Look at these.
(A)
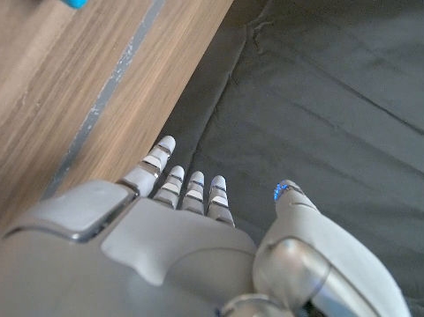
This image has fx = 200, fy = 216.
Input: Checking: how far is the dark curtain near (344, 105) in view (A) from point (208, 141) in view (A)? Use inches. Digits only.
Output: 13.6
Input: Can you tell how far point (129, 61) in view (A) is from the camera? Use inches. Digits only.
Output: 8.2
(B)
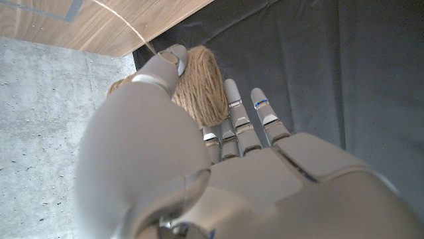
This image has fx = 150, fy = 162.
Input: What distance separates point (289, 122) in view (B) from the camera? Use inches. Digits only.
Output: 14.0
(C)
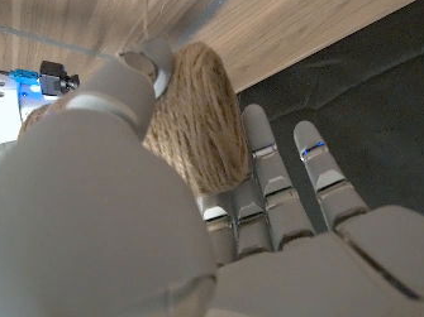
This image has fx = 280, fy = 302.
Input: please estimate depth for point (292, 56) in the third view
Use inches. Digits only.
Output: 24.6
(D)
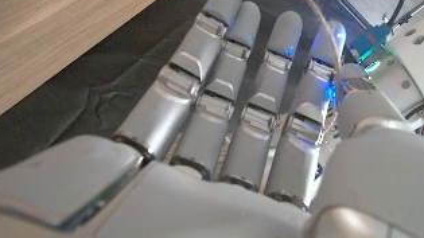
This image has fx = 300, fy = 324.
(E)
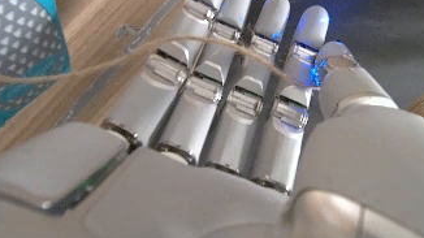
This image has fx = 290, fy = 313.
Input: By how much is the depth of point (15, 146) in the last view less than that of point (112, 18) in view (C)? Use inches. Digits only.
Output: 10.6
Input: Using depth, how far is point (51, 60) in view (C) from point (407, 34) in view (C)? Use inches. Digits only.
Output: 26.5
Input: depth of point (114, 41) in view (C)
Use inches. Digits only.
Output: 22.0
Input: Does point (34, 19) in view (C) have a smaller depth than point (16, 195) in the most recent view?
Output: nope
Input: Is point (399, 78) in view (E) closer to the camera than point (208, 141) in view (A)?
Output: nope
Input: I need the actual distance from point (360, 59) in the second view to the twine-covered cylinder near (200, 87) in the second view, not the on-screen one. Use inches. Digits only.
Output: 13.1
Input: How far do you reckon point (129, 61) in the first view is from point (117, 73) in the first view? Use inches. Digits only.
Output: 0.8
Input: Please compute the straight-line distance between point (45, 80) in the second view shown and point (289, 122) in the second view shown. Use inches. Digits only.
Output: 33.6
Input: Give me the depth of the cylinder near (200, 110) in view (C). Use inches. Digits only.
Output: 4.7
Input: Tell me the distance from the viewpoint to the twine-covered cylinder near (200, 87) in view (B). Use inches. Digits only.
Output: 4.5
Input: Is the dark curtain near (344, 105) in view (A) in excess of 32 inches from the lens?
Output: nope
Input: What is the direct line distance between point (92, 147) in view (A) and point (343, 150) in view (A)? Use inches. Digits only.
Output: 20.9
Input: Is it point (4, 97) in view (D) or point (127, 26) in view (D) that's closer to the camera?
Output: point (4, 97) in view (D)
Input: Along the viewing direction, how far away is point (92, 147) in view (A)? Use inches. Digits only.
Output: 8.8
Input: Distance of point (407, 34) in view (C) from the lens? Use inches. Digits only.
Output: 18.4
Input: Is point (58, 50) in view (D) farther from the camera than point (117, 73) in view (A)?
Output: yep
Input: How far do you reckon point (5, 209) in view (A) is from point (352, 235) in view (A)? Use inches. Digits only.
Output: 25.1
